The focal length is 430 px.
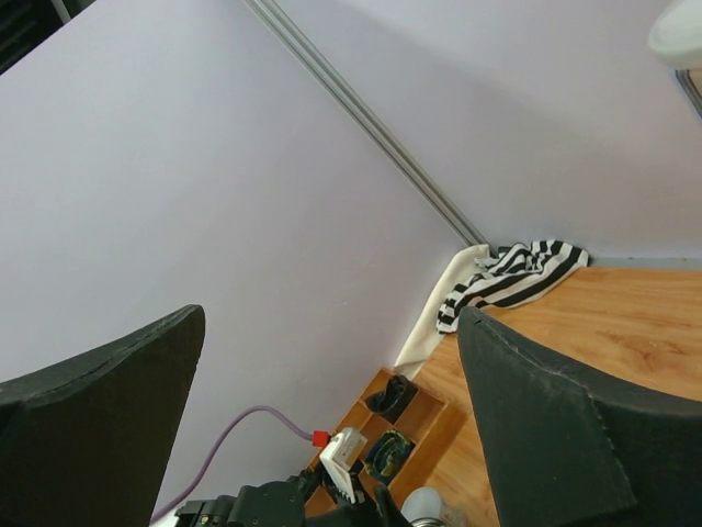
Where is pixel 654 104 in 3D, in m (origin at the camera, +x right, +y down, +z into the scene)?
(0.365, -0.185, 0.502)

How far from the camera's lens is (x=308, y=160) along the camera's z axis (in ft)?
2.93

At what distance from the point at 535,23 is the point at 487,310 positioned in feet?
1.78

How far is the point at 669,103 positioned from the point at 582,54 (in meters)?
0.11

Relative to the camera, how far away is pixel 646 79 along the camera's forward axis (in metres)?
0.49

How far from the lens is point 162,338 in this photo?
0.12m

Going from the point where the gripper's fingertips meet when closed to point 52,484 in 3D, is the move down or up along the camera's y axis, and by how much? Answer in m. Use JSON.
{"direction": "down", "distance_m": 0.020}

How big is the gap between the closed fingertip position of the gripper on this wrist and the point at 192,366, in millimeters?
48

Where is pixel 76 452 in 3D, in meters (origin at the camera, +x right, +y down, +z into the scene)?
(-0.052, 0.037, 0.081)

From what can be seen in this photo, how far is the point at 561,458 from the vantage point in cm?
7.9

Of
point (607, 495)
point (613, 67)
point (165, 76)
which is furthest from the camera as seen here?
point (165, 76)

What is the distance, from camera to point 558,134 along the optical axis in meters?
0.63

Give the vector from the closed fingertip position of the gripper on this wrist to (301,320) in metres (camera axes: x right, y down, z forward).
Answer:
(-0.091, 0.104, 0.742)

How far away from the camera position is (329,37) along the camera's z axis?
0.83 metres

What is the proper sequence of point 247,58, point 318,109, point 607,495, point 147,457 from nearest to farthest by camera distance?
point 607,495 → point 147,457 → point 247,58 → point 318,109

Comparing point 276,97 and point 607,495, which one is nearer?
point 607,495

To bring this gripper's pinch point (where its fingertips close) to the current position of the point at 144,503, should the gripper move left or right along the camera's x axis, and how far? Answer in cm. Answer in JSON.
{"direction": "left", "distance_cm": 4.5}

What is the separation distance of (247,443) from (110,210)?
51.5cm

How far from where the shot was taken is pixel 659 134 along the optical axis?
52.5 cm

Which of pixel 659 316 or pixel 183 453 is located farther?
pixel 183 453

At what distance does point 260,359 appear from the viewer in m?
0.86

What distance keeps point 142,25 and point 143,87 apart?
112mm

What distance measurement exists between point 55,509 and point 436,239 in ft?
3.19

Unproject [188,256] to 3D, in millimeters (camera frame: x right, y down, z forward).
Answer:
(-302, -8, 806)

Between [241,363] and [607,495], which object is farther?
[241,363]

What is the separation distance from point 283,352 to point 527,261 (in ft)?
1.75

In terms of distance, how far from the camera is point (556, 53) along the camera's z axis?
0.54 m
